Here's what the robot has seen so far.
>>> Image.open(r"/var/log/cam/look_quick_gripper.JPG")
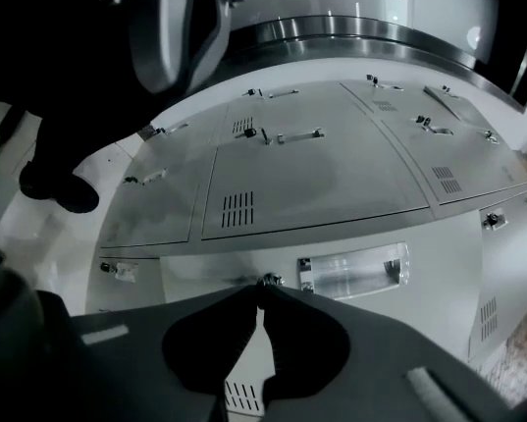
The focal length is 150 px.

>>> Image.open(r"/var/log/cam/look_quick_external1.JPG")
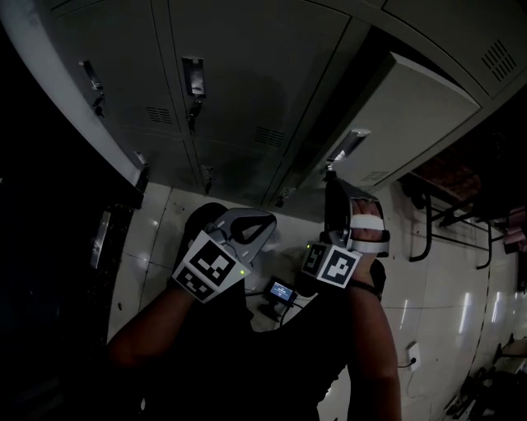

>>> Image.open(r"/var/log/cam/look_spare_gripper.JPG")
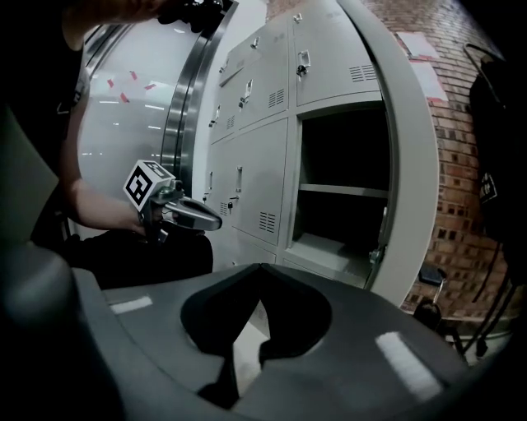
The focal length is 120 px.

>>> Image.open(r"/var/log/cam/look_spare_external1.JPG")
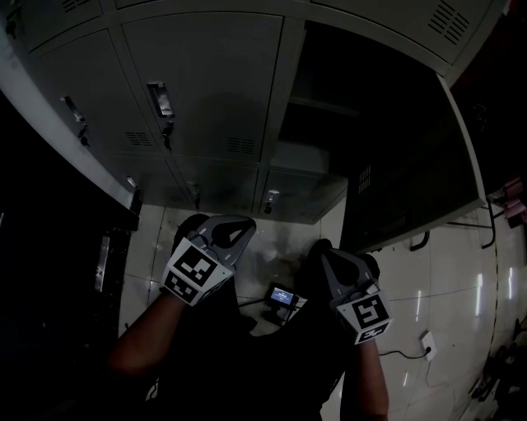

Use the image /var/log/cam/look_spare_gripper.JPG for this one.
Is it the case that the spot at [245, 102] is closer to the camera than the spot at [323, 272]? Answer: Nope.
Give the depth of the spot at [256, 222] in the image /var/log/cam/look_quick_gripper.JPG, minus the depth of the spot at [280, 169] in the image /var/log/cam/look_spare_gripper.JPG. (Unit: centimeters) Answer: -12.8 cm.
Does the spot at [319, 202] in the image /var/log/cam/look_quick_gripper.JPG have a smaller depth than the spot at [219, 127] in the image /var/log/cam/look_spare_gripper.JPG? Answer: Yep.
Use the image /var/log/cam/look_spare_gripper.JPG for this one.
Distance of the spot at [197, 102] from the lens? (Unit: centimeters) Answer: 63.9 cm.
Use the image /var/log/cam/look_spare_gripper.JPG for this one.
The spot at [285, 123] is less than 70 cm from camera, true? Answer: Yep.
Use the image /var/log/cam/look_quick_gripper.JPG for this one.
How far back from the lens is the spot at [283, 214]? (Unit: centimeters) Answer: 23.9 cm.
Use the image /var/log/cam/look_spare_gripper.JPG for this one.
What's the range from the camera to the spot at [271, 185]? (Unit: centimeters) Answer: 40.0 cm.
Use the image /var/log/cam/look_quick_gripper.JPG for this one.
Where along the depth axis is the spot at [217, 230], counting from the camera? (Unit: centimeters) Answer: 25.6 cm.
